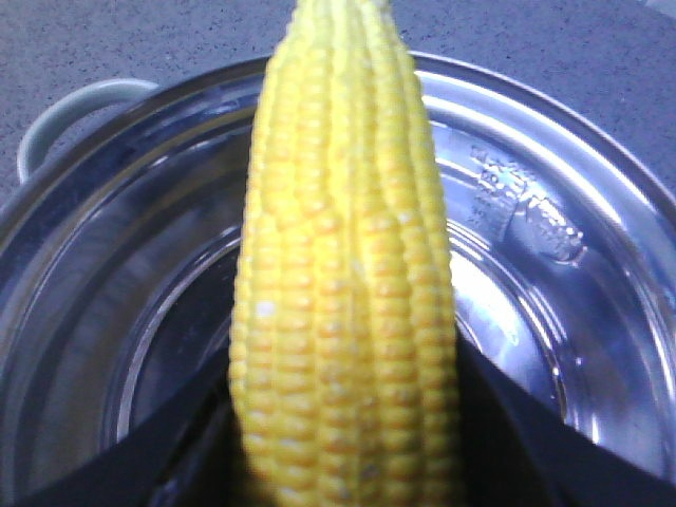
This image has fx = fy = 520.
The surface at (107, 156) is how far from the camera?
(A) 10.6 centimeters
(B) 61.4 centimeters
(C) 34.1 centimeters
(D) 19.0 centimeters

(D)

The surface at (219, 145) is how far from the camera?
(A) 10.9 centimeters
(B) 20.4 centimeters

(B)

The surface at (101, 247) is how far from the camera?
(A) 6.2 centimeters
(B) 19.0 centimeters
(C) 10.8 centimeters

(B)

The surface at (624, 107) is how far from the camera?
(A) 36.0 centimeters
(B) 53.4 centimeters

(A)

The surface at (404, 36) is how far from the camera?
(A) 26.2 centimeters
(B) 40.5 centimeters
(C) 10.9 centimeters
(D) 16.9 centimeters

(B)

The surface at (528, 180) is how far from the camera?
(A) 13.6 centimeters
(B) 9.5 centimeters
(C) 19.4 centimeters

(C)

